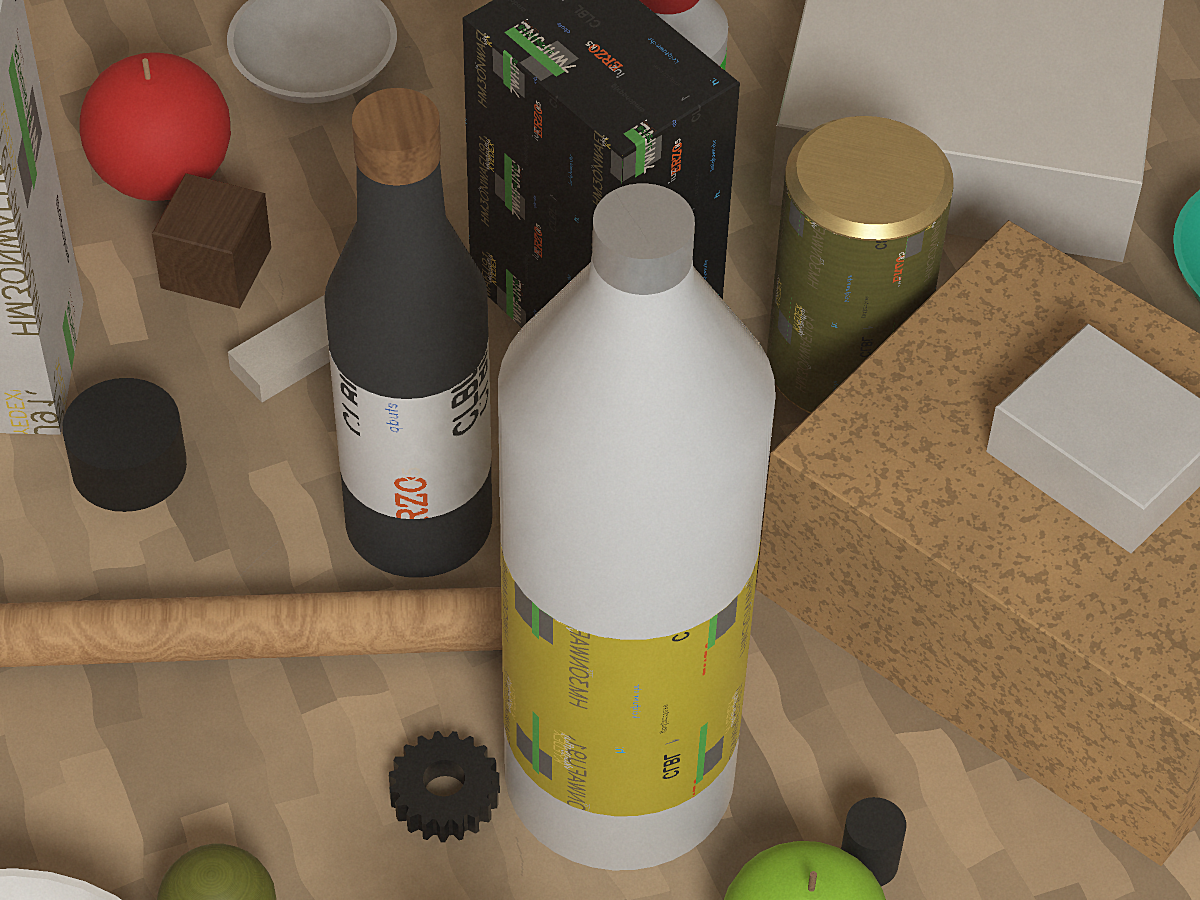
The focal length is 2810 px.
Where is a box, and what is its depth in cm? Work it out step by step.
Position in the image: (1103, 437)
Opposite edges: (1058, 502), (1153, 367)
Size in pixels = sqrt((1153 - 1058)^2 + (502 - 367)^2) = 165 px
True size: about 6.2 cm
Distance = focal length * true size / size in pixels = 2810 * 6.2 / 165 = 105.6 cm
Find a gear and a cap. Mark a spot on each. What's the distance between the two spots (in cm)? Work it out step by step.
Gear: pixel (444, 808), depth: about 104.7 cm
Cap: pixel (875, 836), depth: about 102.3 cm
Difference across the image: about 15.9 cm
Depth difference = 104.7 - 102.3 = 2.4 cm
Straight-line distance = sqrt(difference across the image^2 + depth difference^2) = sqrt(15.9^2 + 2.4^2) = 16.1 cm
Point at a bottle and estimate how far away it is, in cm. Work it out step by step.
Position in the image: (409, 354)
Opposite edges: (328, 339), (487, 325)
Size in pixels = sqrt((487 - 328)^2 + (339 - 325)^2) = 160 px
True size: about 5.8 cm
Distance = focal length * true size / size in pixels = 2810 * 5.8 / 160 = 101.9 cm
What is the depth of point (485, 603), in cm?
108.7
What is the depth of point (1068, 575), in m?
1.018
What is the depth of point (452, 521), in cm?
110.1
